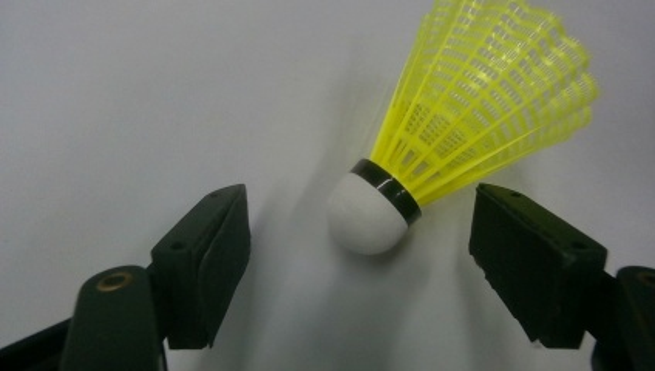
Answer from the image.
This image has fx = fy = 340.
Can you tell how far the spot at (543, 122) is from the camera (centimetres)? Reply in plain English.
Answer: The camera is separated from the spot at (543, 122) by 9.8 cm.
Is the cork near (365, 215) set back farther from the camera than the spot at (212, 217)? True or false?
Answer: true
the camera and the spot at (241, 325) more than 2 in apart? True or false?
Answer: true
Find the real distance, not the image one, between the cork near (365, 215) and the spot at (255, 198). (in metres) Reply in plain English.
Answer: The distance separating the cork near (365, 215) and the spot at (255, 198) is roughly 0.043 m.
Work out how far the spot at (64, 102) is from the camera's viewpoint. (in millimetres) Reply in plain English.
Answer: The spot at (64, 102) appears at a camera distance of 131 mm.
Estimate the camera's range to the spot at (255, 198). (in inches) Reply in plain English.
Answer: The camera is separated from the spot at (255, 198) by 4.8 in.
